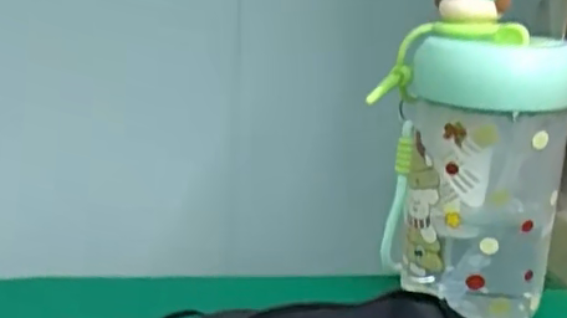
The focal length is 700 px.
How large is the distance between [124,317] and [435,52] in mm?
226

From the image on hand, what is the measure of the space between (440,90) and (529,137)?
52 millimetres

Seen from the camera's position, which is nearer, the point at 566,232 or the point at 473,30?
the point at 473,30

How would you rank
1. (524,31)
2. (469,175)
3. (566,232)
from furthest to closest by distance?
(566,232), (469,175), (524,31)

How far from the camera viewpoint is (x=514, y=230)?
38.6 centimetres

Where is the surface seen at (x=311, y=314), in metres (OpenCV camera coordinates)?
(0.014, 0.080, 0.356)

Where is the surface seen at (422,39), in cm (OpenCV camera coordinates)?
(7.8, -6.8, 40.5)

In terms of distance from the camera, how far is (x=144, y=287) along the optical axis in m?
0.423

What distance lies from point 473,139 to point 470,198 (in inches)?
2.20

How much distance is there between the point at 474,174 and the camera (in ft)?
1.317

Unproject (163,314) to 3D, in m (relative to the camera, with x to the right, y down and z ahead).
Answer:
(-0.069, 0.090, 0.395)

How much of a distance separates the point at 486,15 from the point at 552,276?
0.614ft

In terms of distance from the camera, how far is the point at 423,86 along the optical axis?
39.1 cm

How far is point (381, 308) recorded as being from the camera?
0.360 metres

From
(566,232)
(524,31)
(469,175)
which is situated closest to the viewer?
(524,31)

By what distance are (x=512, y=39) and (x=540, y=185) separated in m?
0.079

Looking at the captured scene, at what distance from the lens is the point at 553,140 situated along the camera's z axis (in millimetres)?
368

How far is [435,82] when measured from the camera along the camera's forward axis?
38.2 cm

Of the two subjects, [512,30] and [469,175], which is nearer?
[512,30]

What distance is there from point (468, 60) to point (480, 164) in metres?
0.061

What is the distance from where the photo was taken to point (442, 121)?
377mm

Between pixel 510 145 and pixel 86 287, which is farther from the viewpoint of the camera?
pixel 86 287

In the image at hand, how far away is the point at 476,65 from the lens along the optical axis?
370 mm
